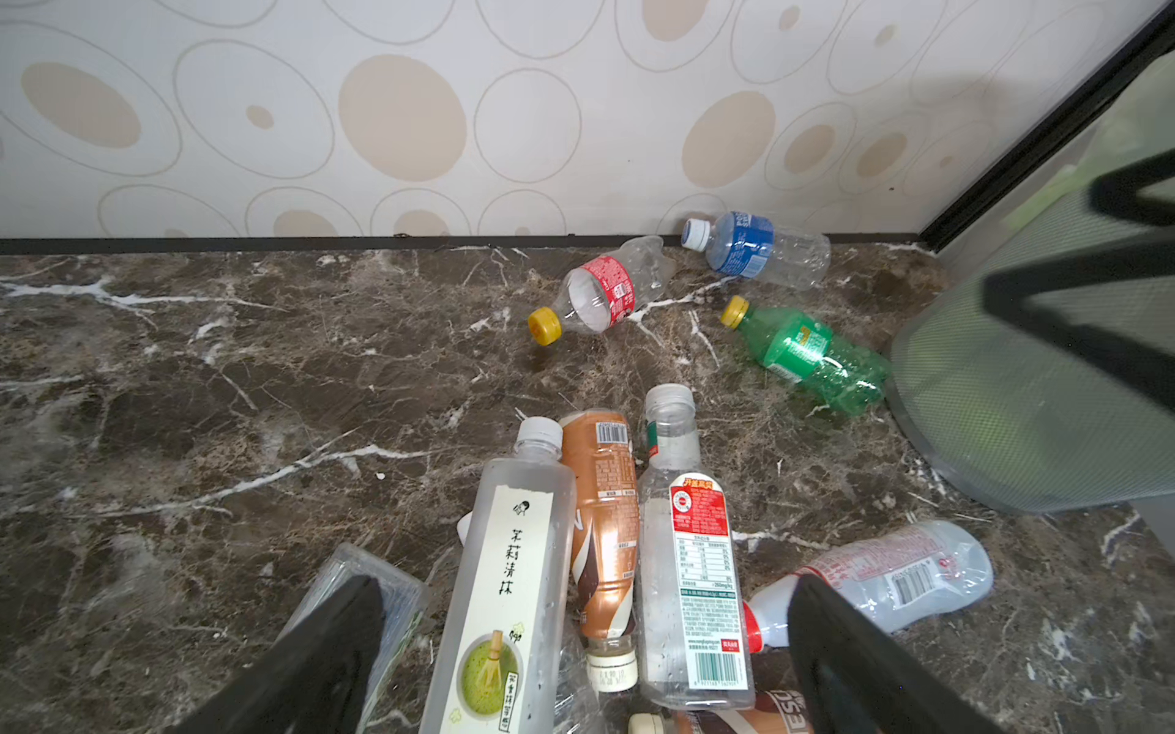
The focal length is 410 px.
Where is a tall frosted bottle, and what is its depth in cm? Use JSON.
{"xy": [508, 572], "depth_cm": 20.7}
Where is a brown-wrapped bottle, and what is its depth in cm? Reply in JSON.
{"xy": [600, 508], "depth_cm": 27.5}
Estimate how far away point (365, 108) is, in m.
0.351
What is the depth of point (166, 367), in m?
0.318
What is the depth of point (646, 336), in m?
0.426
